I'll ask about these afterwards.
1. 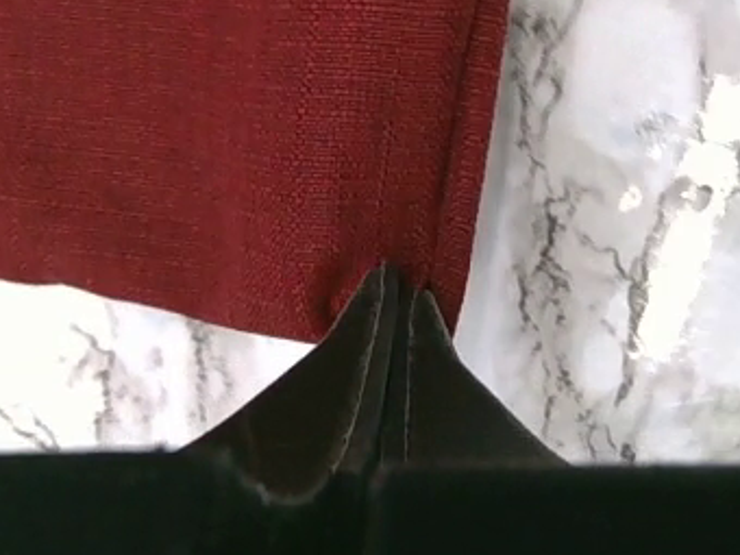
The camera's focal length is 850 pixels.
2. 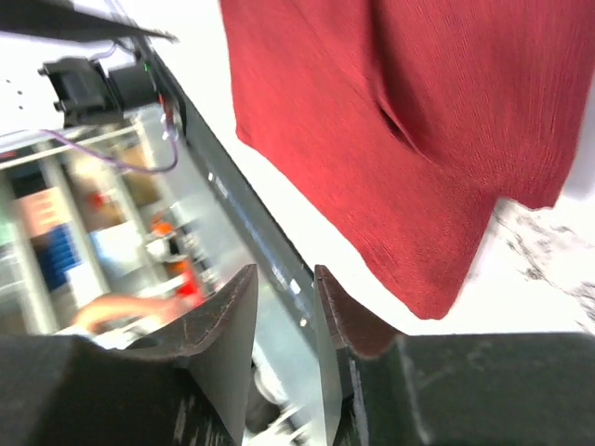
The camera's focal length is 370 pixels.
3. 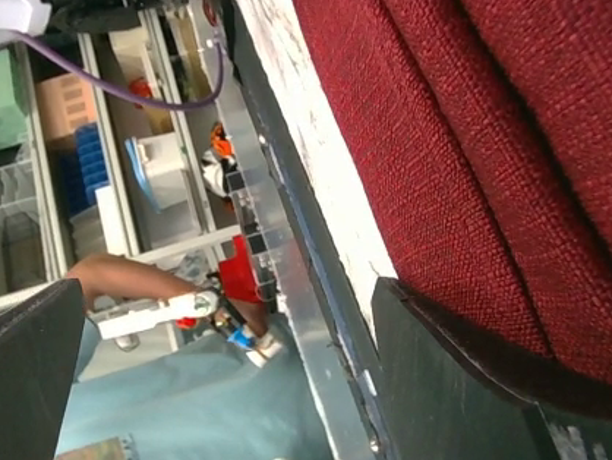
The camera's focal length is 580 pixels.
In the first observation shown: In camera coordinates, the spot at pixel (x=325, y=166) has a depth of 6.5 in.
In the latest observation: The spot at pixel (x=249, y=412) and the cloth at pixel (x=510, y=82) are 39.4 in apart.
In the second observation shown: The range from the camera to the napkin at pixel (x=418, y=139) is 5.8 in.
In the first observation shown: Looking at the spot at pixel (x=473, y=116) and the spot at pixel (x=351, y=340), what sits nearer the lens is the spot at pixel (x=351, y=340).
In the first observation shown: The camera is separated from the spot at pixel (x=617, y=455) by 7.5 in.
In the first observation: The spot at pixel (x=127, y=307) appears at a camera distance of 7.9 in.
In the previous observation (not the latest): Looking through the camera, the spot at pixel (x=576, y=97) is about 3.9 in away.
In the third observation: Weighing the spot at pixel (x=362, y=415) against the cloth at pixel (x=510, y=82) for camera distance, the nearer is the cloth at pixel (x=510, y=82).
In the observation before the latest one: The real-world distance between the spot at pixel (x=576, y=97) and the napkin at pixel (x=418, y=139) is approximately 2.2 in.
